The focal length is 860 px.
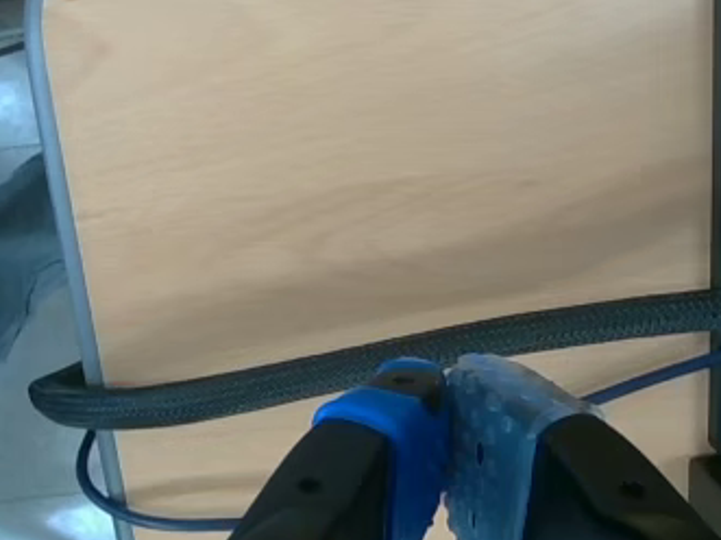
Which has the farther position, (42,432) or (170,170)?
(42,432)

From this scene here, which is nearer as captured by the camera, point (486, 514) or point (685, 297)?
point (486, 514)

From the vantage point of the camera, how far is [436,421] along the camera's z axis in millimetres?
121

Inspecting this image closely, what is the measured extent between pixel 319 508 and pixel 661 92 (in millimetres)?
272

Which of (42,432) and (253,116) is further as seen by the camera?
(42,432)

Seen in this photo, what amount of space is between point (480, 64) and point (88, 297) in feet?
0.558

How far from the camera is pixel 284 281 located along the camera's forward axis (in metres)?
0.328

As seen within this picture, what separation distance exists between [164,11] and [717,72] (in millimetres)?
198

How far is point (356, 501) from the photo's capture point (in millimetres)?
92

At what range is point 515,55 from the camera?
316 millimetres

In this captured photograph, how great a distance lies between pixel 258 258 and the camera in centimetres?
32.7

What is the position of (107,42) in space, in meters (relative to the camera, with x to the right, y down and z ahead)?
(-0.089, -0.080, 0.313)

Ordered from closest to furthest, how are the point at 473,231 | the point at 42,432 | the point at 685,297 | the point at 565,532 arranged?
the point at 565,532
the point at 685,297
the point at 473,231
the point at 42,432

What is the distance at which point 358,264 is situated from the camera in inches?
12.91

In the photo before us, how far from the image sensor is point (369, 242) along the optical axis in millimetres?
326

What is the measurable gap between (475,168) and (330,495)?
0.801 ft

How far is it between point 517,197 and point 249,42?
11.2cm

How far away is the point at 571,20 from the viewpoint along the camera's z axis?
1.030 ft

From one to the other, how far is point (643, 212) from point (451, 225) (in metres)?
0.073

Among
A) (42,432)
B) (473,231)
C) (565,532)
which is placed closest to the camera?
(565,532)

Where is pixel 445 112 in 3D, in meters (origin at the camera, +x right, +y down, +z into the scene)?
(0.031, -0.057, 0.318)

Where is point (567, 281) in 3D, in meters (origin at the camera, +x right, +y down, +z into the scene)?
(0.079, 0.005, 0.330)

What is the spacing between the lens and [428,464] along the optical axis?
11.9 cm
